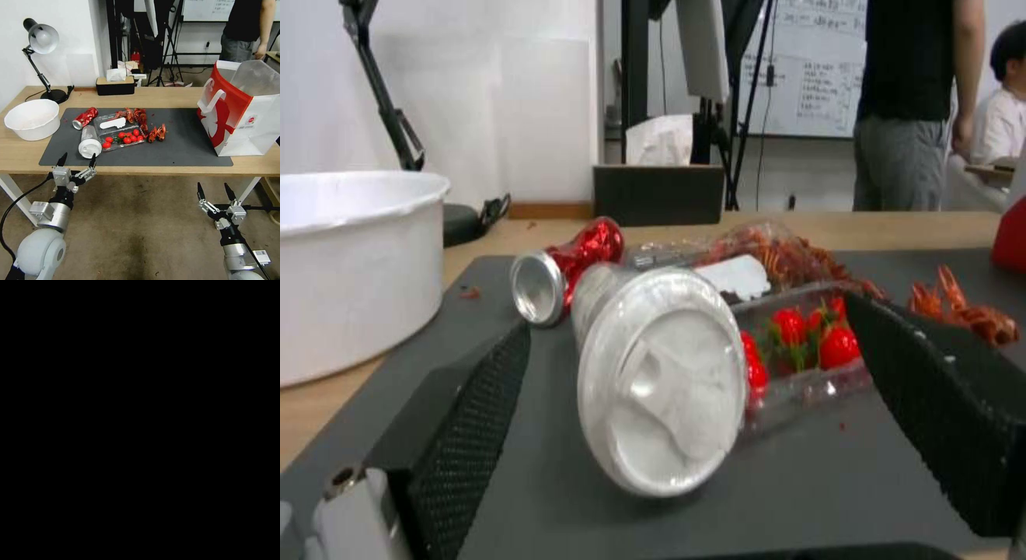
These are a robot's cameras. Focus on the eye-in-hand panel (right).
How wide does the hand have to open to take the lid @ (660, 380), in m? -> 0.09m
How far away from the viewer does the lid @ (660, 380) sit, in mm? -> 182mm
